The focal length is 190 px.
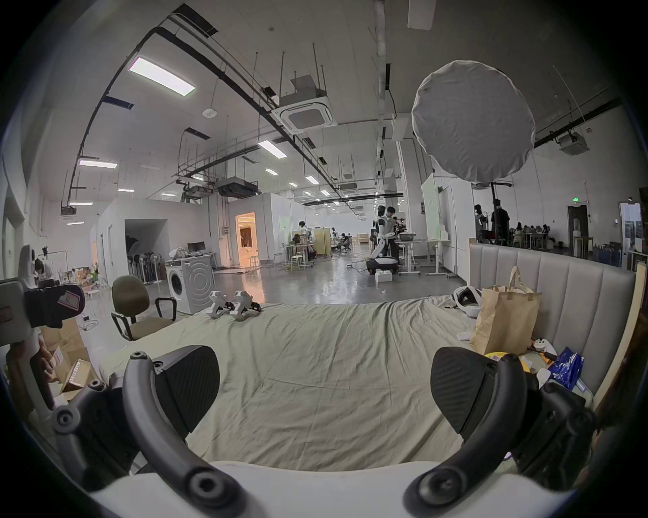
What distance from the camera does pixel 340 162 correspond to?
7729 millimetres

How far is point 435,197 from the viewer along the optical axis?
138.82 inches

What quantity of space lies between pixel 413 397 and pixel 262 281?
15.864 feet

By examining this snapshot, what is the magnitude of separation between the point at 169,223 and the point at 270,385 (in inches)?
302.79

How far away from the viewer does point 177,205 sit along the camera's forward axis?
5892 mm

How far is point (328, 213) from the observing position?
25.477 feet

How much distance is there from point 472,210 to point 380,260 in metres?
2.273

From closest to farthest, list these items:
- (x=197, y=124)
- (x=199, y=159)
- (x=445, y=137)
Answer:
(x=445, y=137) < (x=197, y=124) < (x=199, y=159)

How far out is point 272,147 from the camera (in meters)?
4.274

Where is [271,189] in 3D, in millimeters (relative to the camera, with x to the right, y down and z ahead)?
(-2316, -3079, 7898)

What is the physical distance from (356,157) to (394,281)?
20.392 ft

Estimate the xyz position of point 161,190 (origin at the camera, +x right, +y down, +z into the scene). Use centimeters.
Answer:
(-672.2, -285.9, 569.9)

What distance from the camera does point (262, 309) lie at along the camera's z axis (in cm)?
127.4

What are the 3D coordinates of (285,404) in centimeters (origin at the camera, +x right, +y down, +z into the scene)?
(-11.1, 41.3, 43.8)

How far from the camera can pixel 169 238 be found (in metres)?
5.551

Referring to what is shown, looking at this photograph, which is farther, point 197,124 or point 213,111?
point 197,124

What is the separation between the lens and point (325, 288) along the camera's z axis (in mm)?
3743

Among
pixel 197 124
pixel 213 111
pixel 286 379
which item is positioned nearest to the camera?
pixel 286 379

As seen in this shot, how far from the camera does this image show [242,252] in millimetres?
7574

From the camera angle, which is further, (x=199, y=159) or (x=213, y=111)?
(x=199, y=159)

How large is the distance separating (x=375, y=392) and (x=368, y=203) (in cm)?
756.1

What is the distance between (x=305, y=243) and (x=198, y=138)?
18.719 feet

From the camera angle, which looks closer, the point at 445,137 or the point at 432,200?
the point at 445,137
